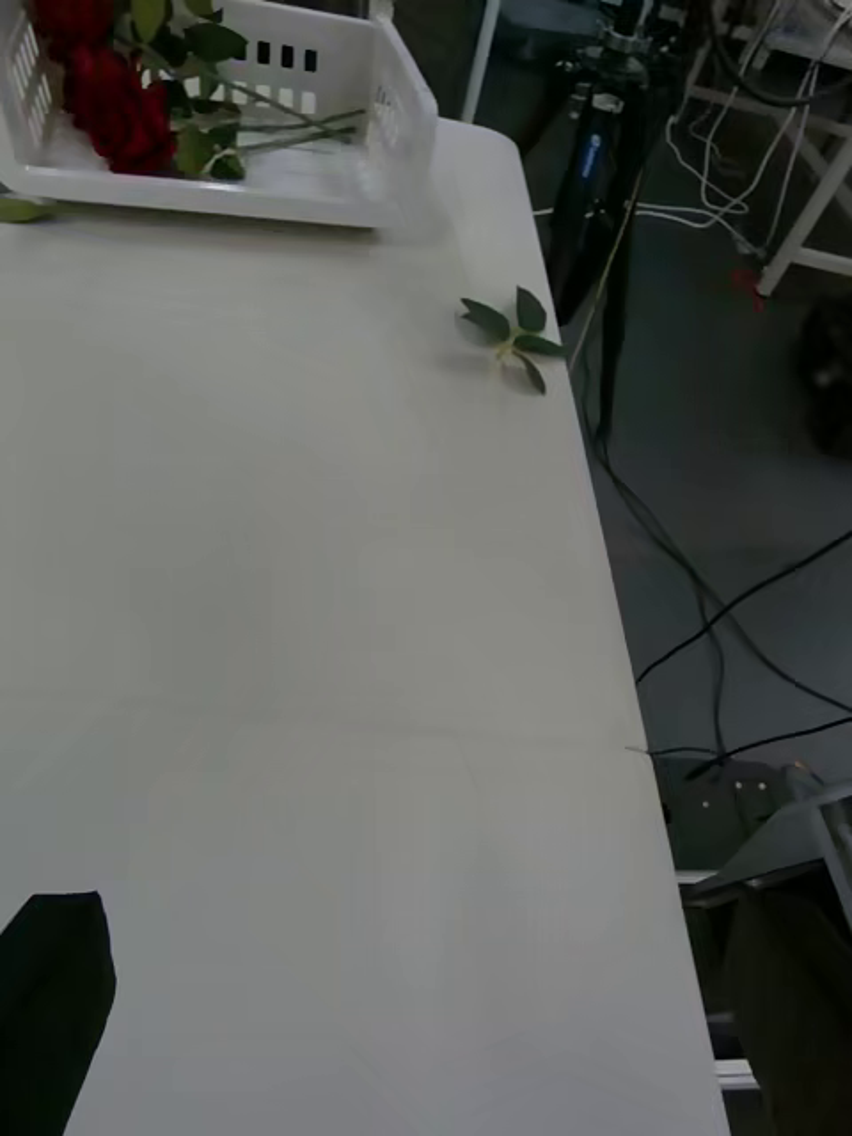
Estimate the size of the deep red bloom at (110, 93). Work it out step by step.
Actual size ≈ 12.8 cm
Edges: (78, 50), (164, 165)
Apparent size = sqrt((164 - 78)^2 + (165 - 50)^2) = 144 px
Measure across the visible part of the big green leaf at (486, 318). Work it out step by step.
Actual size ≈ 5.4 cm
Edges: (461, 299), (508, 335)
Apparent size = sqrt((508 - 461)^2 + (335 - 299)^2) = 59 px
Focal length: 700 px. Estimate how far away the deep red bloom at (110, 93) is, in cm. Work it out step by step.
Distance from the camera = focal length * actual size / apparent size = 700 * 12.8 / 144 = 62.2 cm
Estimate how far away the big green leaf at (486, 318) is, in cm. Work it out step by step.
Distance from the camera = focal length * actual size / apparent size = 700 * 5.4 / 59 = 64.1 cm
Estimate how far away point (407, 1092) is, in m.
0.27
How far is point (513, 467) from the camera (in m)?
0.51
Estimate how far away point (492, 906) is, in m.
0.32
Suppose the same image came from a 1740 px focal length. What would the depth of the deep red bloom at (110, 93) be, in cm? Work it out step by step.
Distance from the camera = focal length * actual size / apparent size = 1740 * 12.8 / 144 = 154.7 cm
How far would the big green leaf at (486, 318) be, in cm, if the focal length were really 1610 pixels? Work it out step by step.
Distance from the camera = focal length * actual size / apparent size = 1610 * 5.4 / 59 = 147.4 cm
